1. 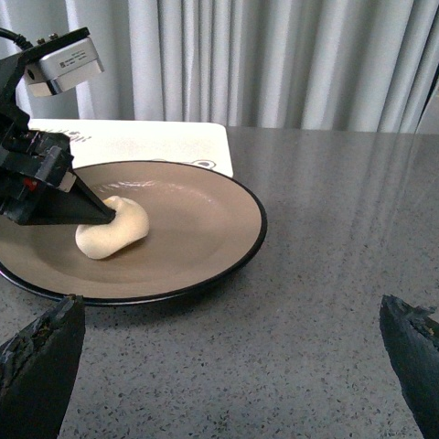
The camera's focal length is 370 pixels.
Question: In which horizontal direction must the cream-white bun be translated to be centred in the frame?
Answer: right

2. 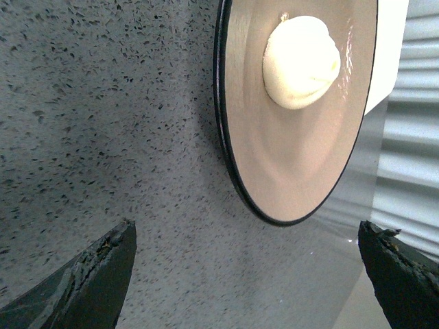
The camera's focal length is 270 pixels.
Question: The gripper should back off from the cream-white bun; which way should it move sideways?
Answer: left

